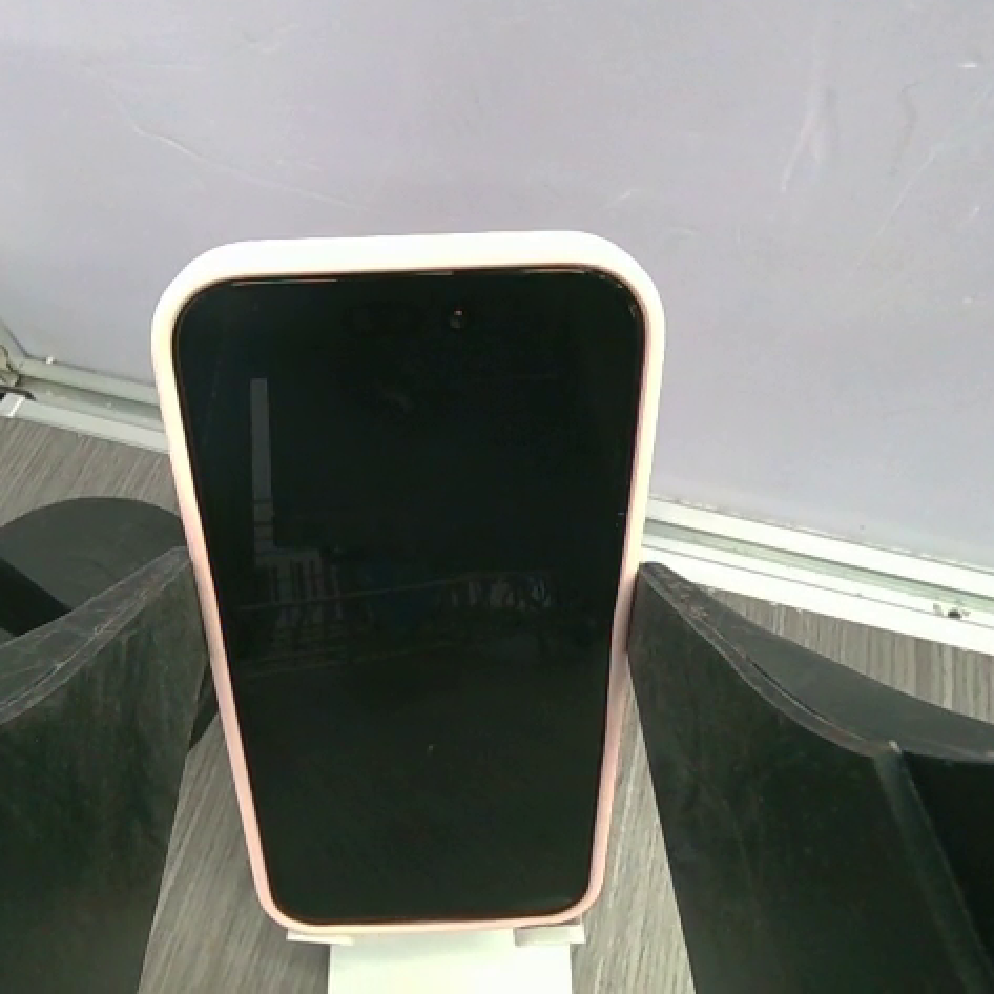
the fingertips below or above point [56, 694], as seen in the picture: Above
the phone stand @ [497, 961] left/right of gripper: Right
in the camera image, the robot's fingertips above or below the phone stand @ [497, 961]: Above
